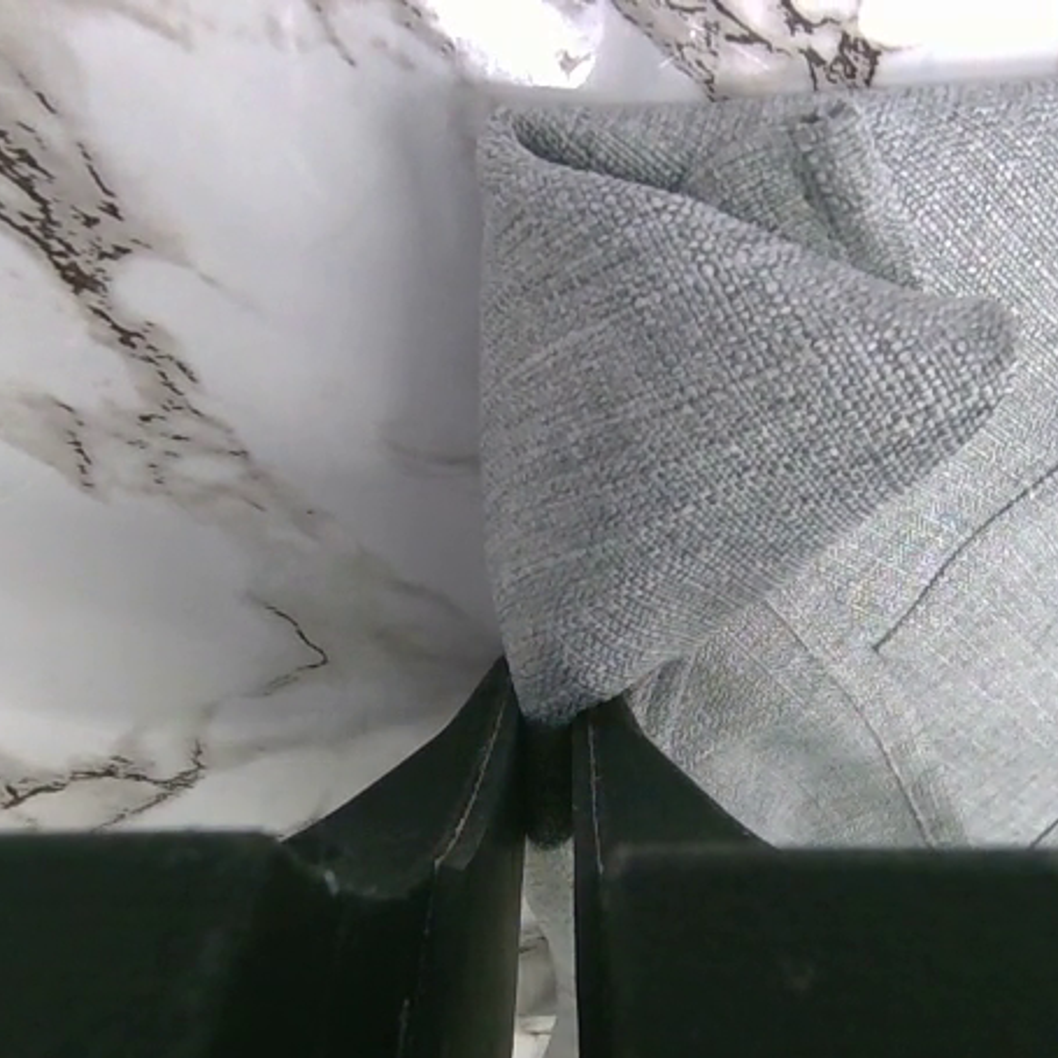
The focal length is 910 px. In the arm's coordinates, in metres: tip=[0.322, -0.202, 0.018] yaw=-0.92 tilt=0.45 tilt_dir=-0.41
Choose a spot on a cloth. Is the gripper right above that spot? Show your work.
Cloth: pixel (908, 408)
Going straight down, the gripper lands at: (542, 665)
Error right in the image ≈ 0.027 m
Error up in the image ≈ 0.061 m
Image right, in the arm's axes = (cos(yaw), sin(yaw)) = (cos(-0.92), sin(-0.92)) = (0.606, -0.796)
Image up, in the arm's axes = (-sin(yaw), cos(yaw)) = (0.796, 0.606)
Move = error right × image right + error up × image up = 0.027 × (0.606, -0.796) + 0.061 × (0.796, 0.606) = (0.065, 0.015) m
New position = tip + move = (0.322, -0.202) + (0.065, 0.015) = (0.387, -0.187) m
Length of the move = √(0.065² + 0.015²) = 0.067 m
Lined up (within 0.02 m)? 0.067 ≥ 0.02, so no
